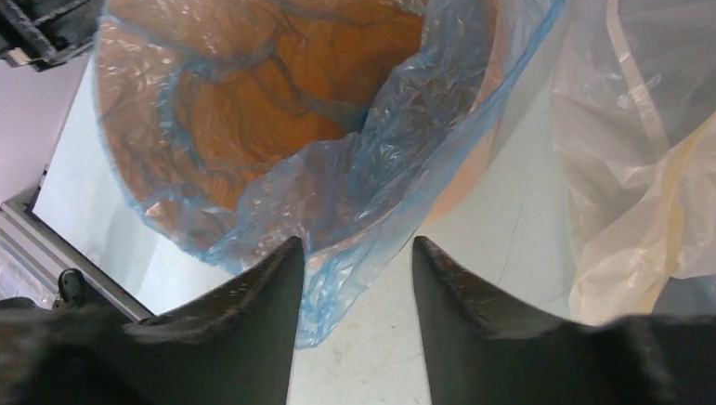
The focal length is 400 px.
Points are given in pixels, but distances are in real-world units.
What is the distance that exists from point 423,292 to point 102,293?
593 millimetres

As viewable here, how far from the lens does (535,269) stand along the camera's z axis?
1.213ft

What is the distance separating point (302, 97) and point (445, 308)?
340mm

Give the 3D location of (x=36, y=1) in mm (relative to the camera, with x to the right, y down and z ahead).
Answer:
(-212, -133, 259)

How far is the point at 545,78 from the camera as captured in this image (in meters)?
0.373

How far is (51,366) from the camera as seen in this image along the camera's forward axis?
0.033 m

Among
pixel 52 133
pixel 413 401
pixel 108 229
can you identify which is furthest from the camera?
pixel 52 133

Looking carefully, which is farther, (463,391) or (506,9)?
(506,9)

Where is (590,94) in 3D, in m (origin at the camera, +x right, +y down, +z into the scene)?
(0.173, -0.081, 0.295)

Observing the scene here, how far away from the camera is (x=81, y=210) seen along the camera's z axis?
60.3 centimetres

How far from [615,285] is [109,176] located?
630 mm

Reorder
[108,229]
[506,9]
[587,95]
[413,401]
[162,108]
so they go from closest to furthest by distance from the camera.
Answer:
[506,9]
[162,108]
[587,95]
[413,401]
[108,229]

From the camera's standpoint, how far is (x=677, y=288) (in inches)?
12.40

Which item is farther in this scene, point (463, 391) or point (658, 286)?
point (658, 286)

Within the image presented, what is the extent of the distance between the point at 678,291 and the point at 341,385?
32.4 cm

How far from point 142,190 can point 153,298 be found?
0.382 metres

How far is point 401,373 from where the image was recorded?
412mm

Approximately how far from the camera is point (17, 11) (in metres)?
0.254

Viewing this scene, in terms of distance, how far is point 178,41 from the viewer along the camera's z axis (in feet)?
0.886

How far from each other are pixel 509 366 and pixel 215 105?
0.301 m

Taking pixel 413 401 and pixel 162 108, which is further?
pixel 413 401

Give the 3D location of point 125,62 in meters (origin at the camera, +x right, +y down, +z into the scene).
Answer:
(-0.145, -0.087, 0.247)

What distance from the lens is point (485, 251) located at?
38.7cm
